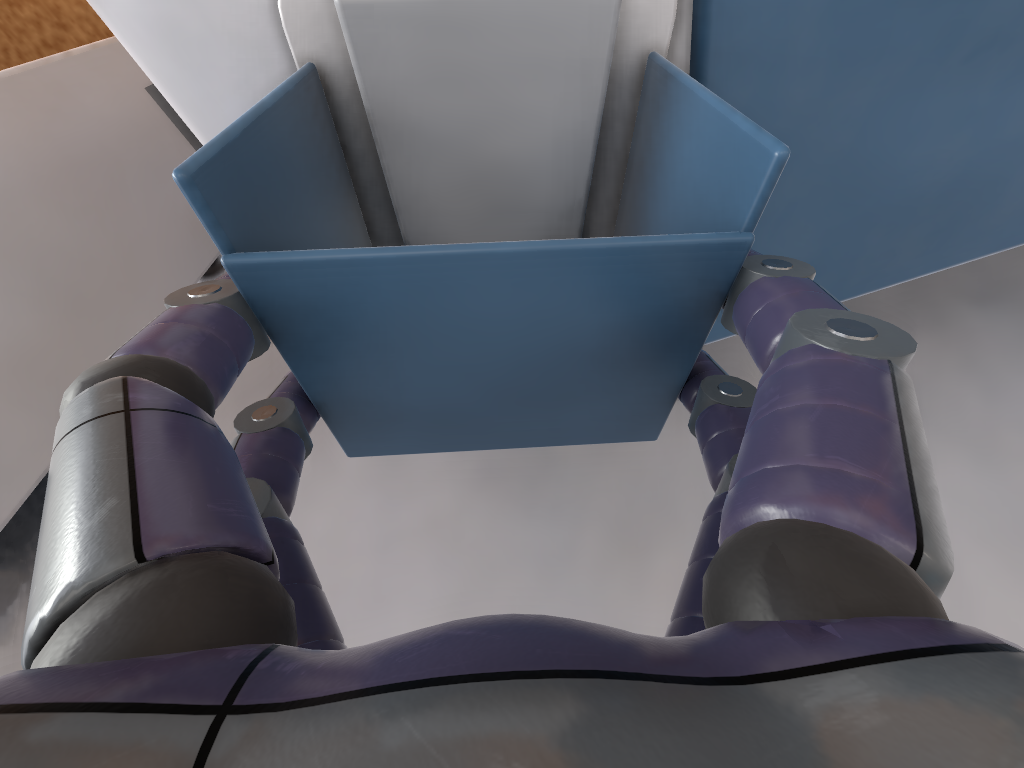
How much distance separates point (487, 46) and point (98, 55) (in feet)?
3.061

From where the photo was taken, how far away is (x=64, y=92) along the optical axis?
1.896 ft

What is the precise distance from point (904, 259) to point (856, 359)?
293mm

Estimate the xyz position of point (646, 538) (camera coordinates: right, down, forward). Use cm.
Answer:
(10.8, 12.4, 31.7)

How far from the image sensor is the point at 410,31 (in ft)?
0.414

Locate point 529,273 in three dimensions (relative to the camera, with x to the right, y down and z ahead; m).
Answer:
(0.005, -0.030, 0.107)

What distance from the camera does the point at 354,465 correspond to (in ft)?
1.473

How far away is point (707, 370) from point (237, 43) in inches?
8.83

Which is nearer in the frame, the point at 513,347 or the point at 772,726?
the point at 772,726

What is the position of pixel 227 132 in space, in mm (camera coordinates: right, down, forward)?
(-74, -65, 102)

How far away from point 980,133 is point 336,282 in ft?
1.076

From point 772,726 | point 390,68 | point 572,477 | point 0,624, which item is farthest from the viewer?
point 0,624

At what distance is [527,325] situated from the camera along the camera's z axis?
0.399 feet

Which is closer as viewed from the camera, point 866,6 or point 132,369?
point 132,369

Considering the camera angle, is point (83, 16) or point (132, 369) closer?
point (132, 369)

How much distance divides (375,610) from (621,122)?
391 mm

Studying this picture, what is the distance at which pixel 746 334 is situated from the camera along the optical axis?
0.103m

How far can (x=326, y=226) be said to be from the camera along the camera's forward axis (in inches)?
6.18

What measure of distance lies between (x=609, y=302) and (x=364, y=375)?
8.4cm

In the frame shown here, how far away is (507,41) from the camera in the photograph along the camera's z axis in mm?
130

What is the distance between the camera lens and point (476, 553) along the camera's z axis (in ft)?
1.139

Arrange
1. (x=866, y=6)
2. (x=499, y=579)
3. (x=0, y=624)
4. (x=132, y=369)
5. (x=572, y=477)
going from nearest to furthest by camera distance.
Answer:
(x=132, y=369), (x=866, y=6), (x=499, y=579), (x=572, y=477), (x=0, y=624)

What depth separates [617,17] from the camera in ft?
0.416
